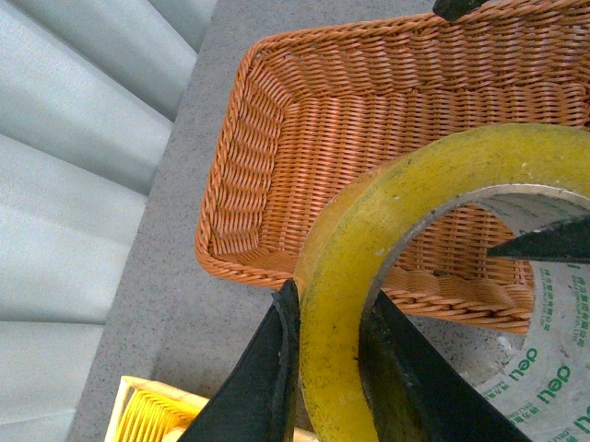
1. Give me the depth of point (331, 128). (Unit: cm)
37.5 centimeters from the camera.
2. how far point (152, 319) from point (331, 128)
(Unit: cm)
Best guess: 28.6 centimeters.
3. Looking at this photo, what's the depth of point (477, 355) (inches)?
The camera is 10.7 inches from point (477, 355).
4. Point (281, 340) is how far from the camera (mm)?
I'd say 74 millimeters.
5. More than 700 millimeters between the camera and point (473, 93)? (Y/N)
N.
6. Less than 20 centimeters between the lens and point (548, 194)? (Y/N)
Y.
